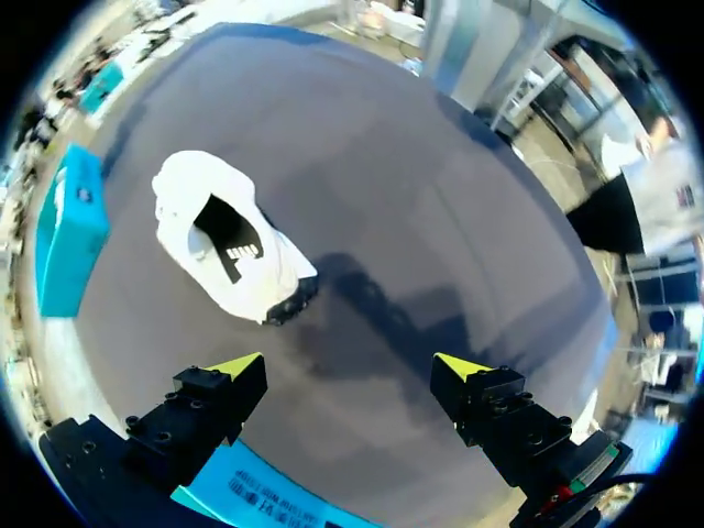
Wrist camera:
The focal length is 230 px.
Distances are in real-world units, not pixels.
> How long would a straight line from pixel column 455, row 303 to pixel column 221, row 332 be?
0.302 meters
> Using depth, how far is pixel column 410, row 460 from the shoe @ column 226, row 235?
~0.384 meters
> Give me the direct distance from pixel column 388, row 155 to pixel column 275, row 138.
They're about 0.168 meters apart.
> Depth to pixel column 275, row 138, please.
That's 0.293 meters.
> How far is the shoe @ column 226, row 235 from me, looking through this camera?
0.237 meters from the camera.
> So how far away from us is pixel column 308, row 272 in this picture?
About 0.256 meters from the camera.
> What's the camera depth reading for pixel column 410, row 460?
Pixel column 410, row 460 sits about 0.239 meters away.
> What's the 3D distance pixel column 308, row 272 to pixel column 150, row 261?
Just about 0.276 meters.
